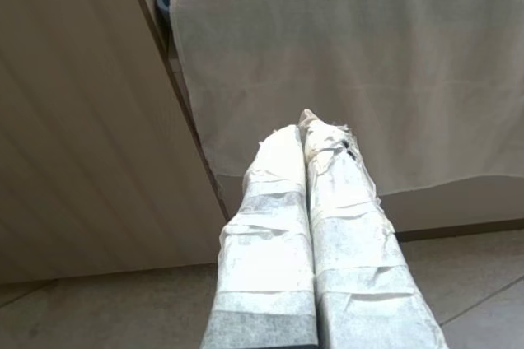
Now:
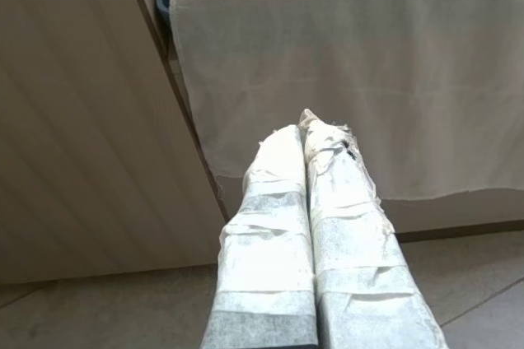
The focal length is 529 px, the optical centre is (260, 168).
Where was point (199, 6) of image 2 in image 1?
[200, 4]
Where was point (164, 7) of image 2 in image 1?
[164, 6]
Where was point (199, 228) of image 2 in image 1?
[199, 227]
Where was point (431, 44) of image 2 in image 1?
[430, 43]
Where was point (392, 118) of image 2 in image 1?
[391, 117]
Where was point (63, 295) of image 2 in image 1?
[63, 294]
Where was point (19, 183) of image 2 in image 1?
[20, 182]
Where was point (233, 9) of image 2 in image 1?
[233, 8]
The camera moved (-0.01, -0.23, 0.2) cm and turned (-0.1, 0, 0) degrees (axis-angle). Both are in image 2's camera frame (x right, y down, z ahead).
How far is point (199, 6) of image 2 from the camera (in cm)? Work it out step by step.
Same point in image 1: (200, 4)
Lens distortion: small
With the camera's turn undone = (200, 4) rotated by (0.1, 0, 0) degrees = (200, 3)
Parallax in y = 3 - 6 = -3 px, too small to triangulate
Estimated depth ≈ 39.7 cm
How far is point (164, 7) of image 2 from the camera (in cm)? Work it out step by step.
Same point in image 1: (164, 6)
Lens distortion: small
With the camera's turn undone = (164, 6) rotated by (0.1, 0, 0) degrees = (164, 5)
Parallax in y = 5 - 7 = -2 px, too small to triangulate
Estimated depth ≈ 39.8 cm
